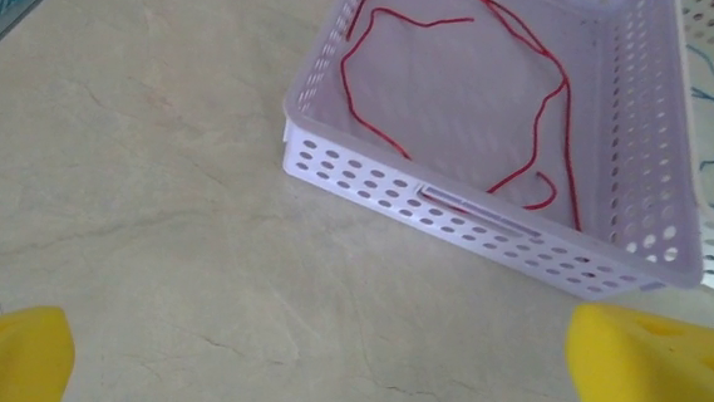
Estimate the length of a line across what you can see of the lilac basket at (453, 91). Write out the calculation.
Real size ≈ 24.7 cm
Edges: (335, 4), (689, 153)
Size in the image = √((689 − 335)² + (153 − 4)²) = 384 px
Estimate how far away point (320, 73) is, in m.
0.354
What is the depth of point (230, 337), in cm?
28.5
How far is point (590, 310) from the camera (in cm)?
8.7
